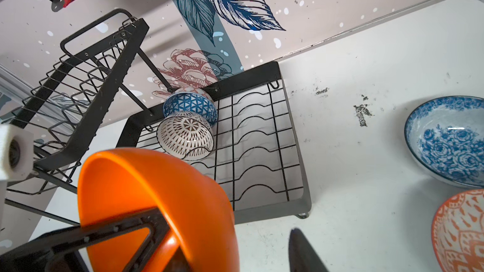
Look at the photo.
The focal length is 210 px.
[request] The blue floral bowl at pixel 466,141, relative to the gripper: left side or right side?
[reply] I'd say right.
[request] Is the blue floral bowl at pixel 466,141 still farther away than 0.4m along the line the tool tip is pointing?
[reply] No.
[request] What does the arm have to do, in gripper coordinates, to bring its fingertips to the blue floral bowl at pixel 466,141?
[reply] Move 0.299m right, 0.066m down and 0.174m forward.
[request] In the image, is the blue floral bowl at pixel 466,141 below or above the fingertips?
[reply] The blue floral bowl at pixel 466,141 appears above the fingertips in the image.
